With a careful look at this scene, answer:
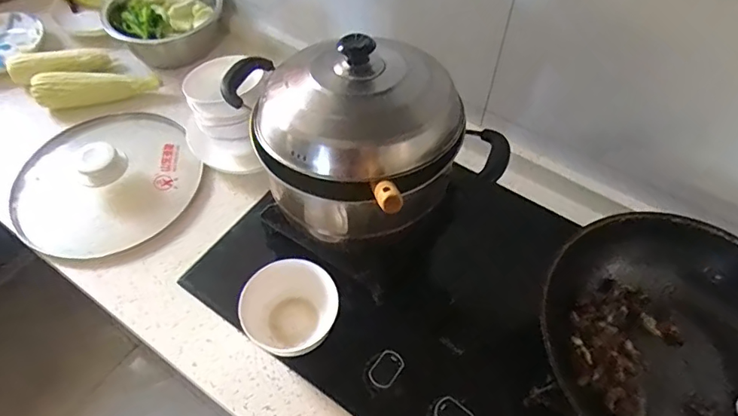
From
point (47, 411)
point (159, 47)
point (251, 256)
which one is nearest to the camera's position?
point (251, 256)

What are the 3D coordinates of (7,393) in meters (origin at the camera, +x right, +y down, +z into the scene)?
(-1.105, 0.566, 1.531)

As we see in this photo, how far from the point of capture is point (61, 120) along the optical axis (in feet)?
3.287

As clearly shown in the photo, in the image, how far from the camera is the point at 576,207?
0.838m

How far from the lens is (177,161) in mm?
881

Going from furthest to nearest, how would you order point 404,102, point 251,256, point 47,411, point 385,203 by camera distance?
point 47,411, point 251,256, point 404,102, point 385,203

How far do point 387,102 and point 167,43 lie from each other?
656 millimetres

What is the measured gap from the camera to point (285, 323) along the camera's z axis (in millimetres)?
719

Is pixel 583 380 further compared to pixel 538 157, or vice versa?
pixel 538 157

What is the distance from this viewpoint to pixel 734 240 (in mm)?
621

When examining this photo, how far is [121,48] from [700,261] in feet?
3.826

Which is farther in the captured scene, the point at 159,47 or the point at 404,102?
the point at 159,47

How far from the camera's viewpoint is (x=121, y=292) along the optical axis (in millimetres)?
764

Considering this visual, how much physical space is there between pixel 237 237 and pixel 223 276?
0.220 ft

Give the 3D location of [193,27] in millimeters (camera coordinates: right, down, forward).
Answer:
(-366, -377, 1046)

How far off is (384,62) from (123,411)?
1495 mm

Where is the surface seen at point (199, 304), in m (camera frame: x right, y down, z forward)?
(-0.256, 0.146, 0.753)

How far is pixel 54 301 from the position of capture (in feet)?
5.055

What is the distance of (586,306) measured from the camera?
2.079ft

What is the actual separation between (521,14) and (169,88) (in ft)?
2.463

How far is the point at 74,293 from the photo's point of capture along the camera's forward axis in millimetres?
1547

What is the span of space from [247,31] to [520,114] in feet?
2.060

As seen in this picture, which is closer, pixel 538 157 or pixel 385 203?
pixel 385 203
